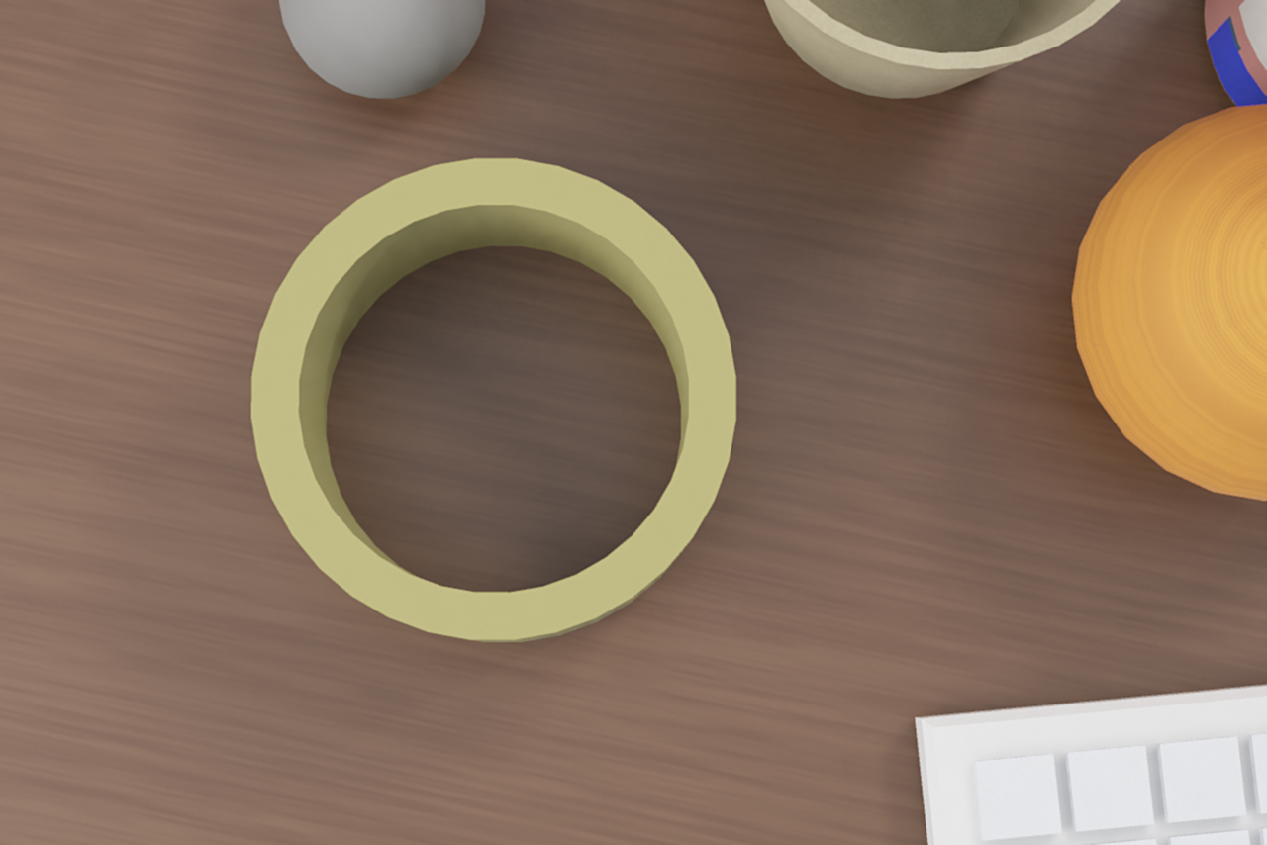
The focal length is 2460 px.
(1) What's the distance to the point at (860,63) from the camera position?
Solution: Approx. 475mm.
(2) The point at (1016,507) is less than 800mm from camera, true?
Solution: Yes.
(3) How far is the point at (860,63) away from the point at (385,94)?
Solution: Approx. 101mm.
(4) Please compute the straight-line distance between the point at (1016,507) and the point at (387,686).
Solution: Approx. 139mm.
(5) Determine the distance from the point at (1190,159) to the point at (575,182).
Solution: Approx. 119mm.
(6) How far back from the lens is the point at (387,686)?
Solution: Approx. 519mm.
